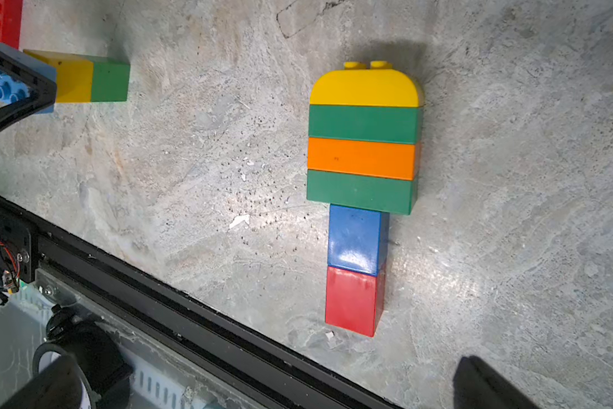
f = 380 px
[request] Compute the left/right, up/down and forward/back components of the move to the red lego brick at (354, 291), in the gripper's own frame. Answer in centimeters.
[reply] Right 5.7 cm, down 8.4 cm, forward 11.8 cm.
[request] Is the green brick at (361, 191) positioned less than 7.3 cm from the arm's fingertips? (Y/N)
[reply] N.
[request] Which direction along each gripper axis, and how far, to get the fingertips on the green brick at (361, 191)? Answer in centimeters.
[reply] Right 5.8 cm, down 2.6 cm, forward 13.4 cm.
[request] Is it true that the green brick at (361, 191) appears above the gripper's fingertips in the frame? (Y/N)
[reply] Y.
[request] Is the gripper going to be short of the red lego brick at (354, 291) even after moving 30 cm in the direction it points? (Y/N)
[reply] N.
